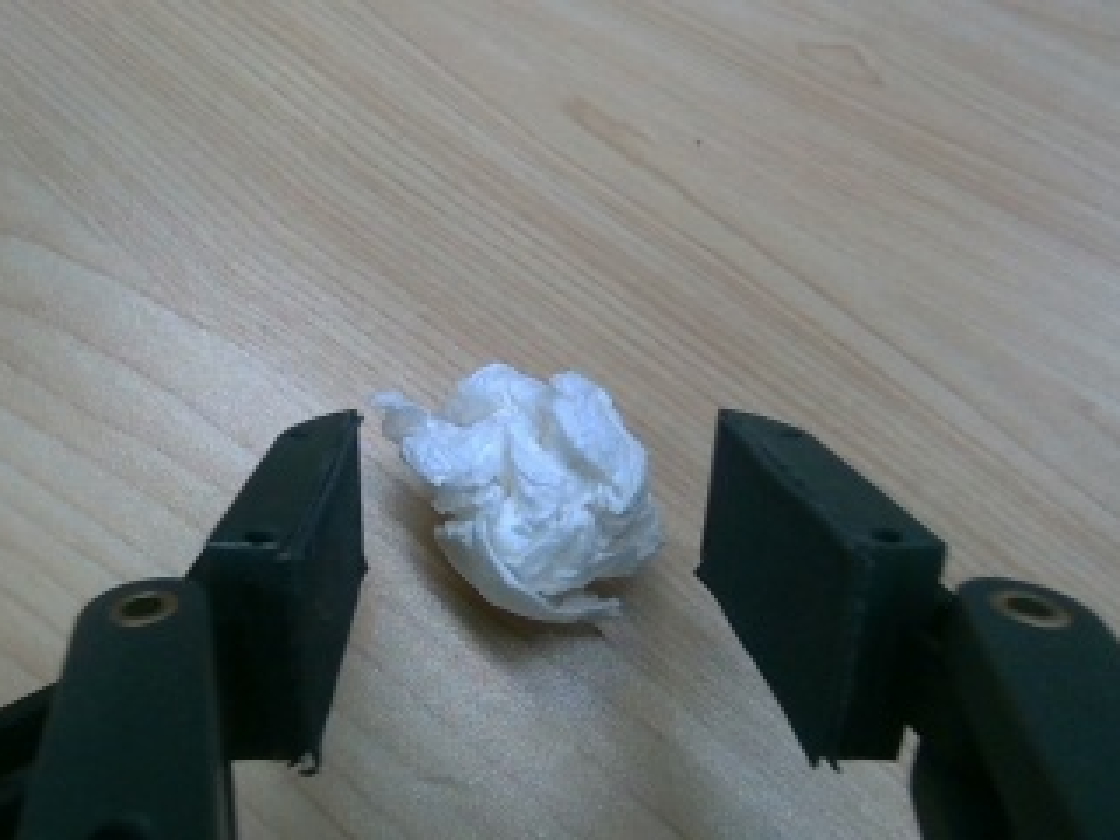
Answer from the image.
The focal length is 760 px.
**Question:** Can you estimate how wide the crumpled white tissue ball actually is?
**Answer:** About 1.2 inches.

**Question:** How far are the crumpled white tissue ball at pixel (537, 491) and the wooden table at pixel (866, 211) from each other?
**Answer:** Looks like 4.3 inches.

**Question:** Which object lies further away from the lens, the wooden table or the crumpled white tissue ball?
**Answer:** Probably the wooden table.

